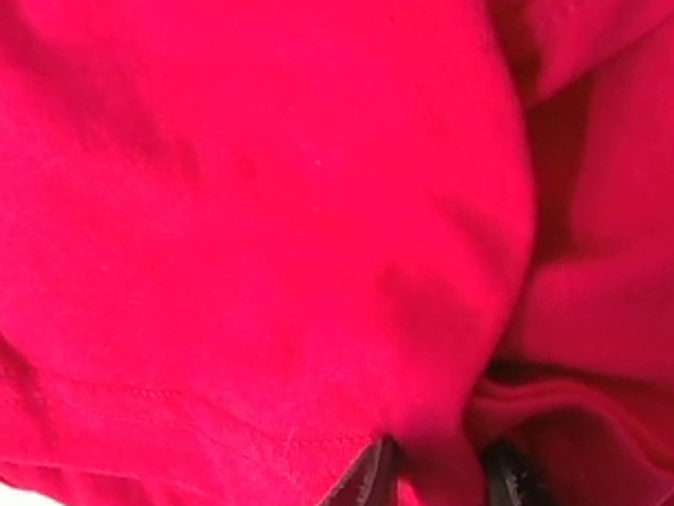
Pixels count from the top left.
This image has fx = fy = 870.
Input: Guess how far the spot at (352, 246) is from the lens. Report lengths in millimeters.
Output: It's 136 millimeters away.
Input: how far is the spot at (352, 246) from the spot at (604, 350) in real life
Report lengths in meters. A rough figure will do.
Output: My estimate is 0.04 meters.
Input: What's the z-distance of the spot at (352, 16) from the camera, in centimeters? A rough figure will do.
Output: Roughly 12 centimeters from the viewpoint.
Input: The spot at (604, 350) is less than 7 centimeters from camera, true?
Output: no
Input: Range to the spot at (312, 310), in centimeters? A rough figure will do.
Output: The depth is 14 centimeters.
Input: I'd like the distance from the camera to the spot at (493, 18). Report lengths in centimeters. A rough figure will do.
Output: The camera is 11 centimeters from the spot at (493, 18).
